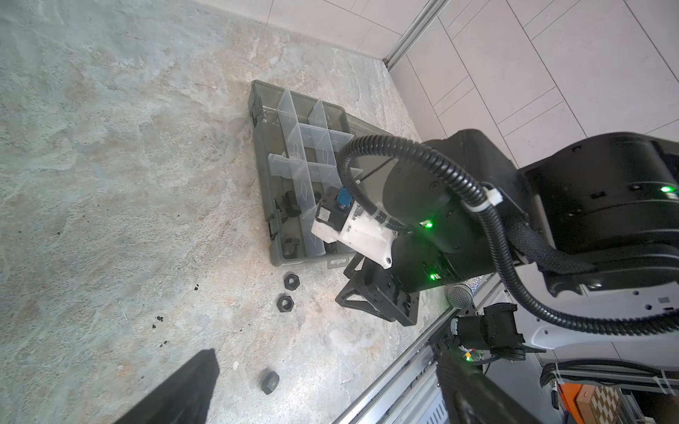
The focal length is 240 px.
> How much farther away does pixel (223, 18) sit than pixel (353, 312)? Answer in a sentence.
The distance from the camera to pixel (223, 18) minus the distance to pixel (353, 312) comes out to 0.070 m.
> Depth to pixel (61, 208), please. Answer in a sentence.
Pixel (61, 208) appears at a camera distance of 0.257 m.
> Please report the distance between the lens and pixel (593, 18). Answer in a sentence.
From where the picture was taken, pixel (593, 18) is about 0.510 m away.
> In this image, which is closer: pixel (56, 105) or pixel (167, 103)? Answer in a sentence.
Looking at pixel (56, 105) and pixel (167, 103), the camera sits closer to pixel (56, 105).
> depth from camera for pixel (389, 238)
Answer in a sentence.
From the viewpoint of this photo, pixel (389, 238) is 0.250 m away.
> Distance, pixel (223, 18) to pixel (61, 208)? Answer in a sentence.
Measured point to point, pixel (223, 18) and pixel (61, 208) are 0.443 m apart.
